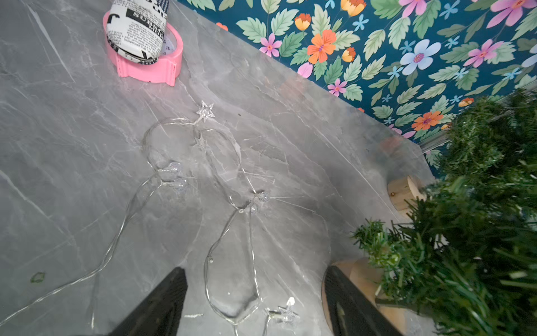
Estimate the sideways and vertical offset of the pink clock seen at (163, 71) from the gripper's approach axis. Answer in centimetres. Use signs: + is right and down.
-15, -8
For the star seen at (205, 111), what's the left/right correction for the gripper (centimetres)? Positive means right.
-9
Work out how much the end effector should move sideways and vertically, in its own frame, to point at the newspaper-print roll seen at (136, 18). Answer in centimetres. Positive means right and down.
-15, -14
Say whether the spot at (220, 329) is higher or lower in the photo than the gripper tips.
lower
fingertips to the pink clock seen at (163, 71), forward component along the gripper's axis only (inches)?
10
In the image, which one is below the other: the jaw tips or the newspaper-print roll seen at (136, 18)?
the jaw tips
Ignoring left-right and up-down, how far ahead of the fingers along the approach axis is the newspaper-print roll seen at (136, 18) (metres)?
0.23
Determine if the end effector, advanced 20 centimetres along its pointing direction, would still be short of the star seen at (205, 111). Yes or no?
yes
